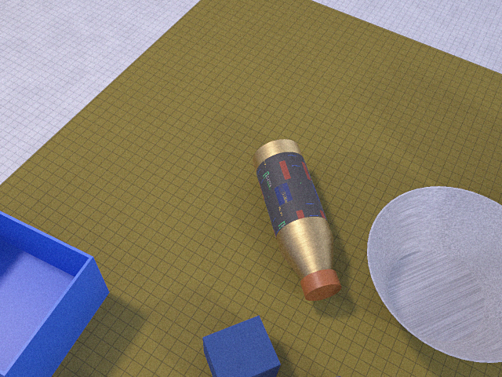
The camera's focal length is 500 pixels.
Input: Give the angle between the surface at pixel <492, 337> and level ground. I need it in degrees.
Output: ~60°
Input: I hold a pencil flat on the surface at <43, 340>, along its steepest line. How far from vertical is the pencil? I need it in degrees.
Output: ~0°
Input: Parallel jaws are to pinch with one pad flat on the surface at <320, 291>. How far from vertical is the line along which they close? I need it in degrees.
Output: ~90°
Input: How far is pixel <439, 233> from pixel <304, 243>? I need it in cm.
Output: ~12.9 cm
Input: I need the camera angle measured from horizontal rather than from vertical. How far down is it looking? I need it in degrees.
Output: ~55°
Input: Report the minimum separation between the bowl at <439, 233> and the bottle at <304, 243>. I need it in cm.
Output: ~2.6 cm
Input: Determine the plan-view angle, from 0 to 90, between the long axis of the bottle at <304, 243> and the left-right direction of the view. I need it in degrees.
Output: ~76°
